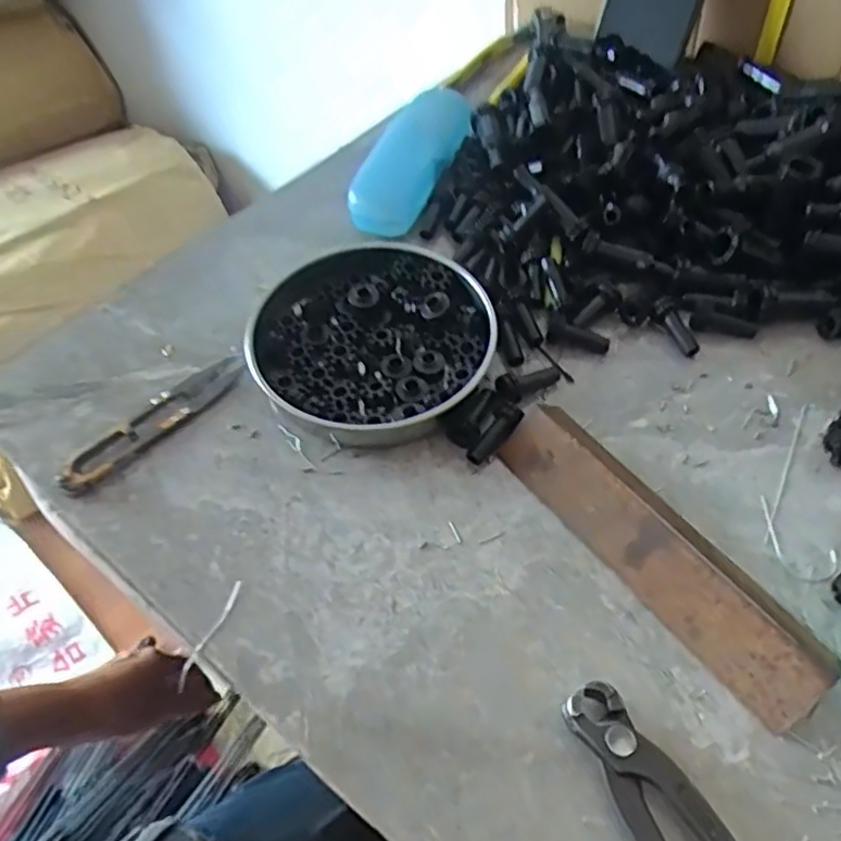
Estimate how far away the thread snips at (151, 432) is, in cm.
40.6
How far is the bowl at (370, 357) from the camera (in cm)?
42.1
